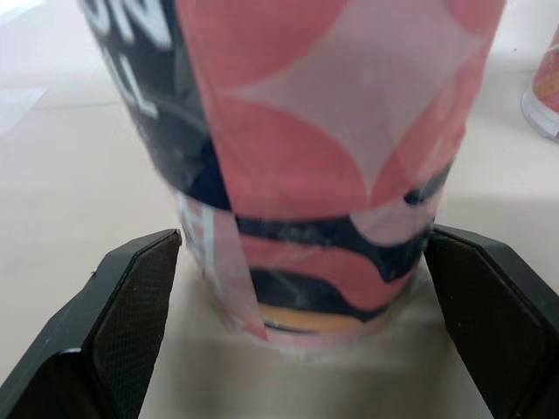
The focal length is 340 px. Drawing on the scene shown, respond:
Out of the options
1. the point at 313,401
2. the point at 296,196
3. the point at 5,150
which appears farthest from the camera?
the point at 5,150

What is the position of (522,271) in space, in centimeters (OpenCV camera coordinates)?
(4.7, 1.2, 6.6)

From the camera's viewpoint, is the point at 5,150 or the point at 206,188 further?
the point at 5,150

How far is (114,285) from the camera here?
65 mm

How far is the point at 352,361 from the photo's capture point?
0.283 ft

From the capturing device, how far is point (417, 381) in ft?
0.272

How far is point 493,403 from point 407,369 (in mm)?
21

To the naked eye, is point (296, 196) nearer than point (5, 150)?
Yes

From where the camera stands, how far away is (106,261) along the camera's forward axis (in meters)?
0.073

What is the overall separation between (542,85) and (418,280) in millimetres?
102

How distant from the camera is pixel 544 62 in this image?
0.445 feet

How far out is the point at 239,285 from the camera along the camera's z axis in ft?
0.259

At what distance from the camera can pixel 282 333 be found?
0.285ft

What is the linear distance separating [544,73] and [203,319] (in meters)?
0.157

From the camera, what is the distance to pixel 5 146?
18.5 centimetres

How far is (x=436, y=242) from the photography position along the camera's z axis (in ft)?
0.283

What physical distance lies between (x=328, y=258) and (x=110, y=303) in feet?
0.136

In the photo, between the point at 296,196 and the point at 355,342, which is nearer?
the point at 296,196

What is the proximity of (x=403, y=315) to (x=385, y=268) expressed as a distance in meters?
0.024

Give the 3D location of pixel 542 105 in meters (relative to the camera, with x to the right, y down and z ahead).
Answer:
(0.106, -0.042, 0.137)

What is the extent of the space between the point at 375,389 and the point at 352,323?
1.6 centimetres

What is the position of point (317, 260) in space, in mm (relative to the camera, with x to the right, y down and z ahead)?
(7, 10, 68)

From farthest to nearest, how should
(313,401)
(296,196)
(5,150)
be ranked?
1. (5,150)
2. (313,401)
3. (296,196)
